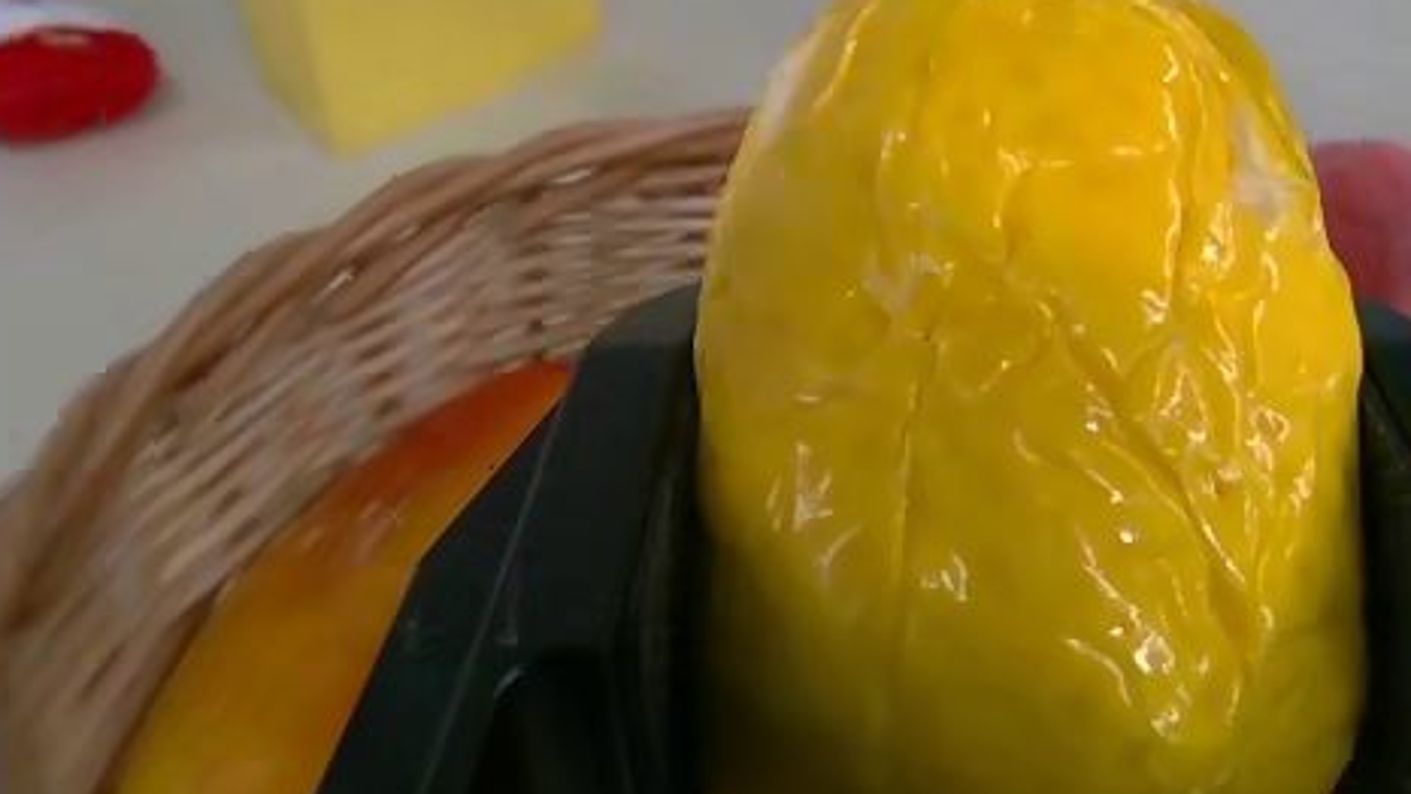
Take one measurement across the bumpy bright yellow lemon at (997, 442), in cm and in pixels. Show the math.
Actual size: about 3.9 cm
Endpoints: (706, 446), (1354, 438)
Apparent size = sqrt((1354 - 706)^2 + (446 - 438)^2) = 648 px
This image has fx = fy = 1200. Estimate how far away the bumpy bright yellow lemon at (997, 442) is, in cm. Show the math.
Distance from the camera = focal length * actual size / apparent size = 1200 * 3.9 / 648 = 7.2 cm
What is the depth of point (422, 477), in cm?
21.0
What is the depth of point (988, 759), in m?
0.061
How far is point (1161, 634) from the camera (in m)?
0.062
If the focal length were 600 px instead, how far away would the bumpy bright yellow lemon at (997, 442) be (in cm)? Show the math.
Distance from the camera = focal length * actual size / apparent size = 600 * 3.9 / 648 = 3.6 cm
